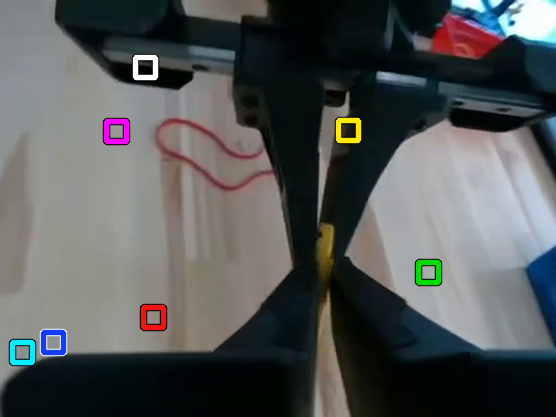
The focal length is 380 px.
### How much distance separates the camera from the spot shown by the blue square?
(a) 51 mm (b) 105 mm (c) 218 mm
(c) 218 mm

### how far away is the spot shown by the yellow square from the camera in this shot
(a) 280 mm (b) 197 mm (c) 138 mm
(c) 138 mm

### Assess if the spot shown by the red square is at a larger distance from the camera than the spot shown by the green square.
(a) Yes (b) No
(b) No

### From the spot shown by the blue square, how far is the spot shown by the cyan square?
15 mm

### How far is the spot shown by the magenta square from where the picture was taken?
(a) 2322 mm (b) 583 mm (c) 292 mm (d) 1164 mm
(c) 292 mm

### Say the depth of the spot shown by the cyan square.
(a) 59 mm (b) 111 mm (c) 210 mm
(c) 210 mm

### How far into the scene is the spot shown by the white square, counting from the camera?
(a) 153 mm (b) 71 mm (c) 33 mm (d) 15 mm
(a) 153 mm

